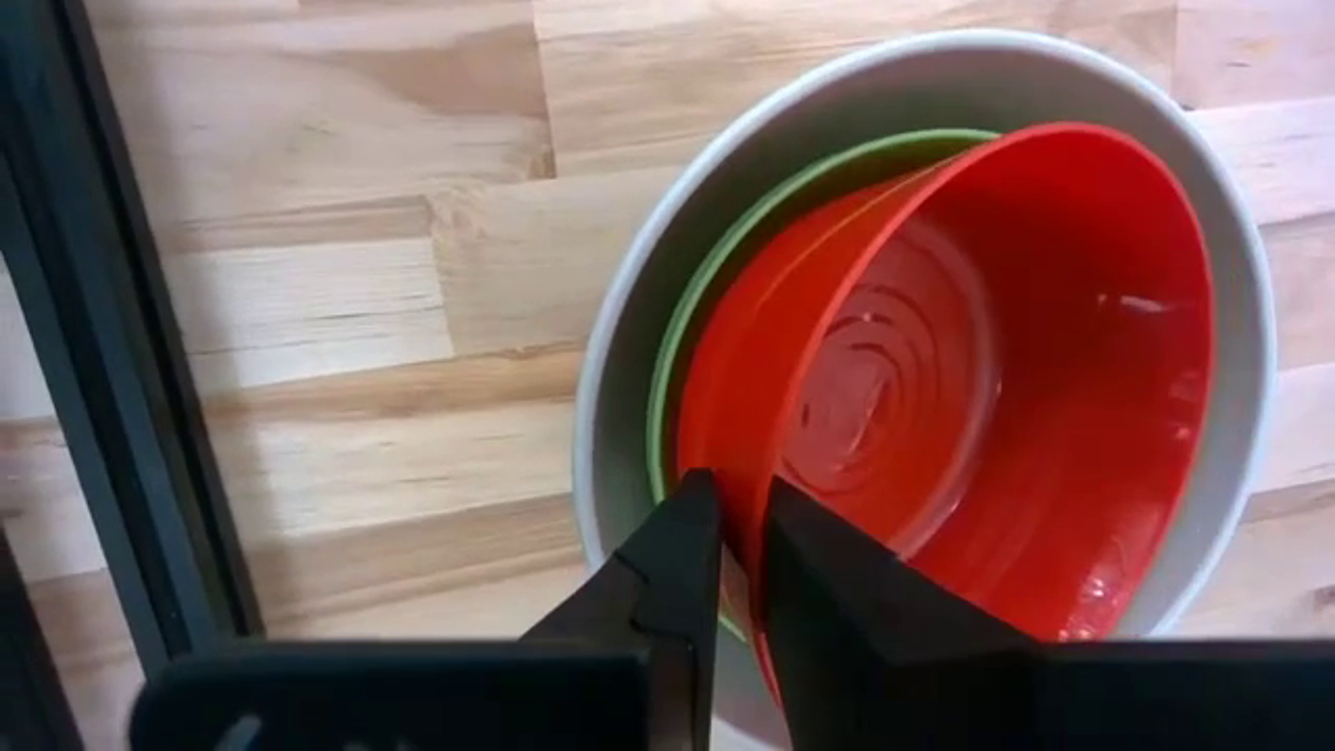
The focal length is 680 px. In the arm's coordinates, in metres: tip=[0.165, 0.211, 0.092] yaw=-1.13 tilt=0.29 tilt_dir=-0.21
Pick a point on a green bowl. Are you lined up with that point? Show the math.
Green bowl: pixel (670, 372)
Where the gripper would land: (651, 407)
Gap right in the picture ~ -0.006 m, ignoring height (the point only appears right of the landing spot because of the viewpoint)
Gap up in the picture ~ 0.018 m
Picture right, in the arm's axes = (cos(yaw), sin(yaw)) = (cos(-1.13), sin(-1.13)) = (0.427, -0.904)
Picture up, in the arm's axes = (-sin(yaw), cos(yaw)) = (0.904, 0.427)
Move = gap right * picture right + gap up * picture up = -0.006 * (0.427, -0.904) + 0.018 * (0.904, 0.427) = (0.014, 0.013) m
New position = tip + move = (0.165, 0.211) + (0.014, 0.013) = (0.179, 0.224) m
Length of the move = sqrt(0.014**2 + 0.013**2) = 0.019 m
Lined up (within 0.02 m)? 0.019 < 0.02, so yes
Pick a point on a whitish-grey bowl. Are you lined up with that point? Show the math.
Whitish-grey bowl: pixel (877, 94)
Where the gripper would land: (651, 407)
Gap right in the picture ~ 0.035 m
Gap up in the picture ~ 0.072 m
Picture right, in the arm's axes = (cos(yaw), sin(yaw)) = (cos(-1.13), sin(-1.13)) = (0.427, -0.904)
Picture up, in the arm's axes = (-sin(yaw), cos(yaw)) = (0.904, 0.427)
Move = gap right * picture right + gap up * picture up = 0.035 * (0.427, -0.904) + 0.072 * (0.904, 0.427) = (0.080, -0.001) m
New position = tip + move = (0.165, 0.211) + (0.080, -0.001) = (0.245, 0.210) m
Length of the move = sqrt(0.080**2 + (-0.001)**2) = 0.080 m
Lined up (within 0.02 m)? 0.080 >= 0.02, so no
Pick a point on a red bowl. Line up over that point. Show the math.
Red bowl: pixel (981, 376)
Where the gripper would land: (651, 407)
Gap right in the picture ~ 0.069 m
Gap up in the picture ~ 0.014 m
Picture right, in the arm's axes = (cos(yaw), sin(yaw)) = (cos(-1.13), sin(-1.13)) = (0.427, -0.904)
Picture up, in the arm's axes = (-sin(yaw), cos(yaw)) = (0.904, 0.427)
Move = gap right * picture right + gap up * picture up = 0.069 * (0.427, -0.904) + 0.014 * (0.904, 0.427) = (0.042, -0.056) m
New position = tip + move = (0.165, 0.211) + (0.042, -0.056) = (0.207, 0.155) m
Length of the move = sqrt(0.042**2 + (-0.056)**2) = 0.070 m
Lined up before moving (within 0.02 m)? 0.070 >= 0.02, so no
